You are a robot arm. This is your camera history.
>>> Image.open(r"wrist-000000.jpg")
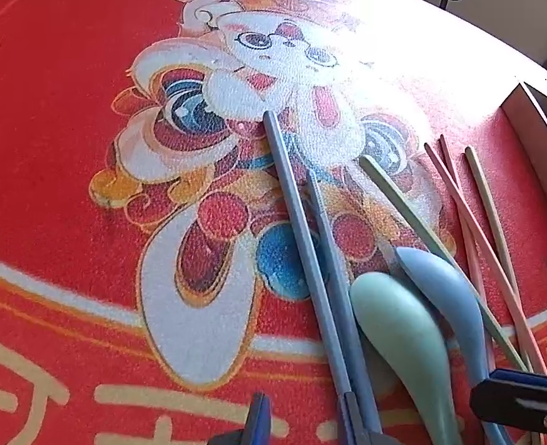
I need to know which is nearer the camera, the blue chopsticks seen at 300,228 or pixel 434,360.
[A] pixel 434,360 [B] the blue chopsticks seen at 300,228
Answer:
A
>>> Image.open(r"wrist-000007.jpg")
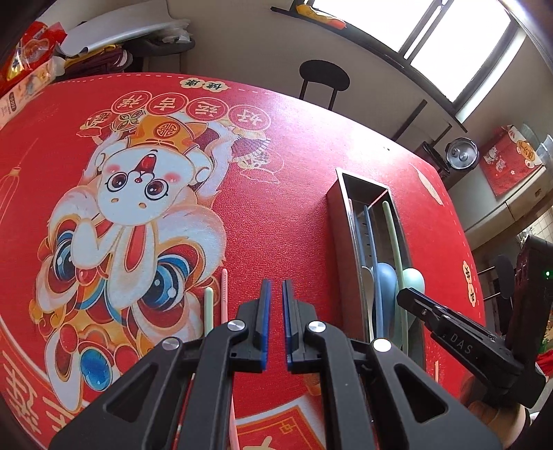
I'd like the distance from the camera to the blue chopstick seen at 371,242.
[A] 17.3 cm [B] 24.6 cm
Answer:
B
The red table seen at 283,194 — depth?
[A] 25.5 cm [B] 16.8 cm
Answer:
A
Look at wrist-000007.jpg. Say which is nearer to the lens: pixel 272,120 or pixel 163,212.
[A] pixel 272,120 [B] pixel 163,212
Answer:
B
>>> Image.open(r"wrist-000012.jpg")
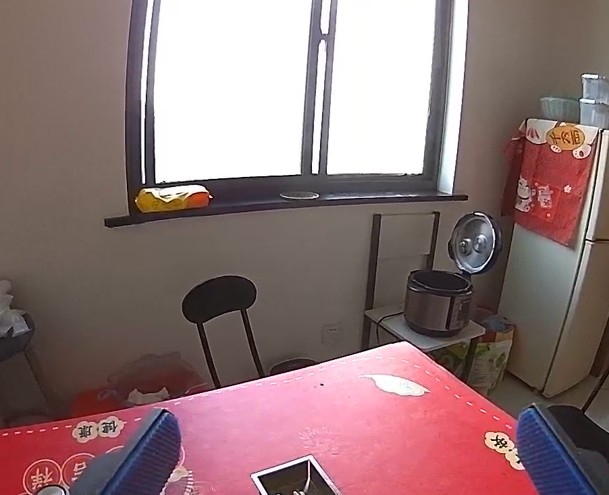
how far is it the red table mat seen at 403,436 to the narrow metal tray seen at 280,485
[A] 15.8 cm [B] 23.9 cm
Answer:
B
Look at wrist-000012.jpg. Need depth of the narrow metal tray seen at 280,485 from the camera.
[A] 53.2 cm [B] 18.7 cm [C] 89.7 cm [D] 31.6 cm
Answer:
A
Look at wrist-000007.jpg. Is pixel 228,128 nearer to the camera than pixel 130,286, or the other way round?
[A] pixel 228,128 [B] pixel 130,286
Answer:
B
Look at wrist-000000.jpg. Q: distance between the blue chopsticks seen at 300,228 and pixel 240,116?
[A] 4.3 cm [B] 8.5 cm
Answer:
B
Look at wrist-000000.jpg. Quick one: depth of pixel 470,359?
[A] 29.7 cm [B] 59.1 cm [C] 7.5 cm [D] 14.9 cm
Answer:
D
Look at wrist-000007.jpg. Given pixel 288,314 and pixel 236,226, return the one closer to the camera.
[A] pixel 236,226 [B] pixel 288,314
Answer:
B
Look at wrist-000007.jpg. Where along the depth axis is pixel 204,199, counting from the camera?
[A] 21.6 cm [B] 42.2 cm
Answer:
A
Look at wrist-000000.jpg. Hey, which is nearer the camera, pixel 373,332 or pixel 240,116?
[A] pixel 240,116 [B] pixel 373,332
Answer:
B
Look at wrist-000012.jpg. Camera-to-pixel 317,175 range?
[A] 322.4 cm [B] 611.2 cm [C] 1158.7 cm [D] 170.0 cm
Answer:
D
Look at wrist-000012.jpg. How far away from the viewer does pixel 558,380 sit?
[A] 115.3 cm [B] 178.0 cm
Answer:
B
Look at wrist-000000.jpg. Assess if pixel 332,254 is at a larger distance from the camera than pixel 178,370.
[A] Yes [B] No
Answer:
A
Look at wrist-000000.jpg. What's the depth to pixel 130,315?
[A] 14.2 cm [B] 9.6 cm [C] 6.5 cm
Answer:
A
